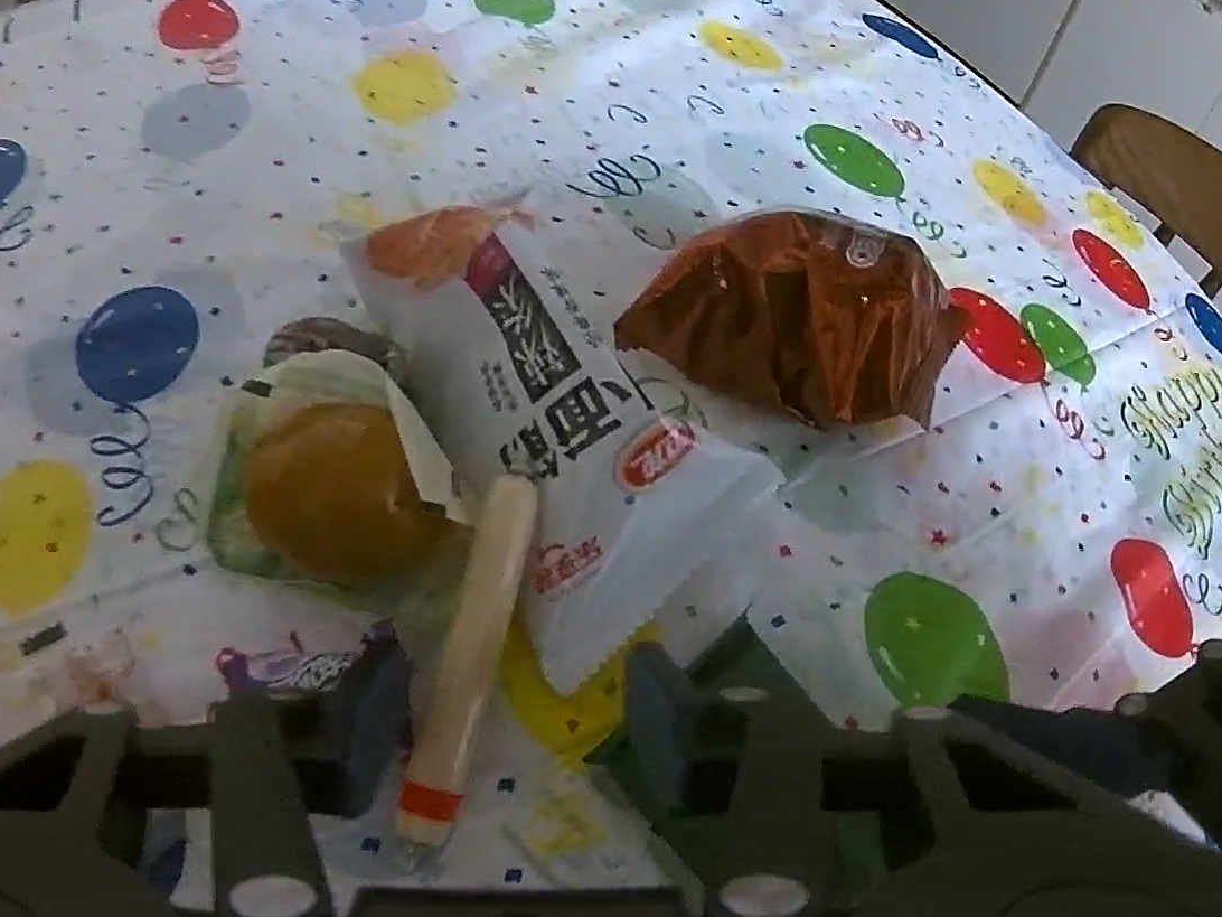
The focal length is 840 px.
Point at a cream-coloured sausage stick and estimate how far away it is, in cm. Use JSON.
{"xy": [436, 775], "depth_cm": 15.8}
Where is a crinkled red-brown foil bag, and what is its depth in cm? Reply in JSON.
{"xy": [821, 319], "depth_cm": 19.9}
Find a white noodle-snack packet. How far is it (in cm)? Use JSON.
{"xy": [517, 385], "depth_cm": 18.4}
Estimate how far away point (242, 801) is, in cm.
7.3
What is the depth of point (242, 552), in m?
0.183
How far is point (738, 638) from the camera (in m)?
0.187
